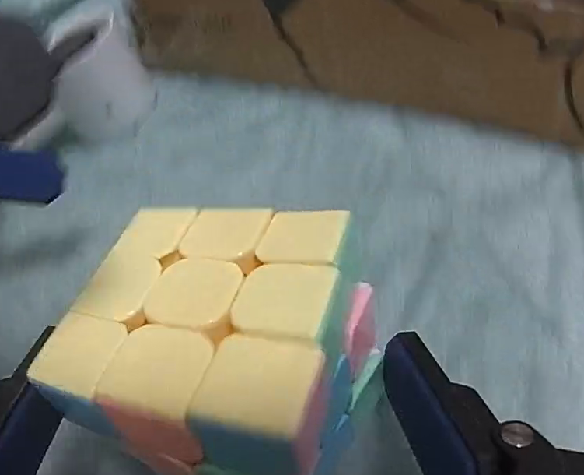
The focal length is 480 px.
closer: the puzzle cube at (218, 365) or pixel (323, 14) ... the puzzle cube at (218, 365)
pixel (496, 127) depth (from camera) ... 20 centimeters
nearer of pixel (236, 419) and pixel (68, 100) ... pixel (236, 419)
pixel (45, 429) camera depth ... 9 centimeters
